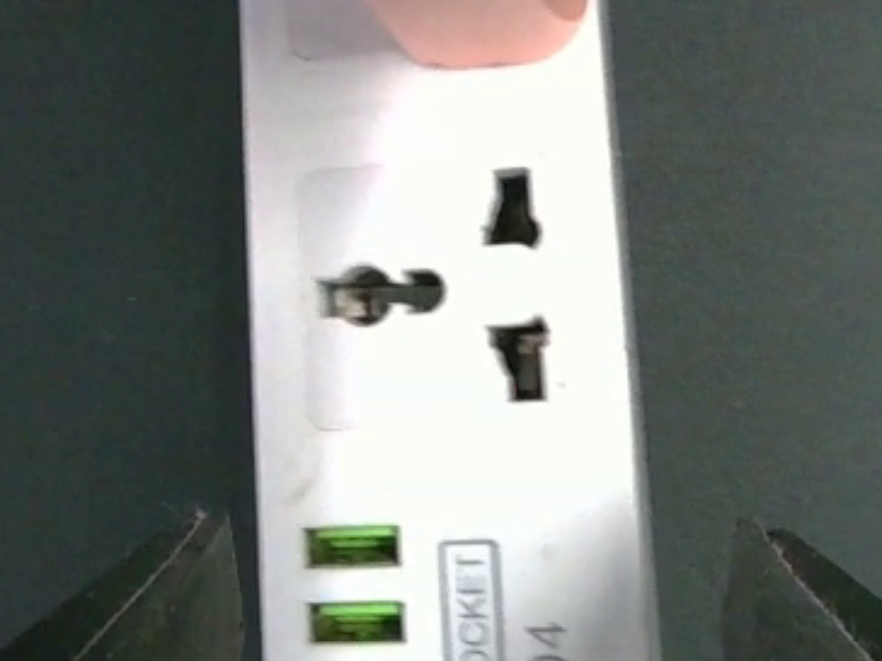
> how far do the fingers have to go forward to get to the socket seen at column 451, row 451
About 0.9 in.
